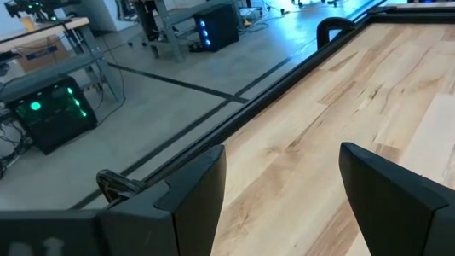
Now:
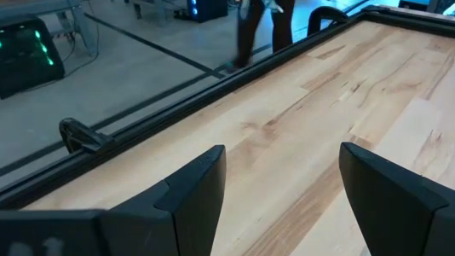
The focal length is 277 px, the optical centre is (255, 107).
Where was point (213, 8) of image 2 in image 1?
[224, 36]
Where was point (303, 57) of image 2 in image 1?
[317, 72]
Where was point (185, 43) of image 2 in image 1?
[203, 74]
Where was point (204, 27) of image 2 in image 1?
[218, 56]
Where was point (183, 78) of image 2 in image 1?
[206, 108]
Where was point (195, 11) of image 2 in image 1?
[208, 42]
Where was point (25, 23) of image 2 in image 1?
[58, 82]
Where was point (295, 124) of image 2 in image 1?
[317, 141]
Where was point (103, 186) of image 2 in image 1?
hidden
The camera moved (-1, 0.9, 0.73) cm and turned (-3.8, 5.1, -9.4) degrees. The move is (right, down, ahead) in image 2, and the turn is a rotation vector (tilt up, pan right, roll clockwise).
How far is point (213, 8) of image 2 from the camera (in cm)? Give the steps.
Same point in image 1: (224, 36)
Lens distortion: small
Corrected for the turn = (224, 36) rotated by (3.8, -5.1, 9.4) degrees = (212, 9)
Disparity in x = 212 - 213 = -1 px, too small to triangulate
Depth by eye ≈ 334.0 cm
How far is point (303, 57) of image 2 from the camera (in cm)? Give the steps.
Same point in image 1: (317, 72)
Lens distortion: small
Corrected for the turn = (317, 72) rotated by (3.8, -5.1, 9.4) degrees = (298, 63)
Disparity in y = 63 - 57 = 6 px, too small to triangulate
Depth by eye ≈ 55.8 cm
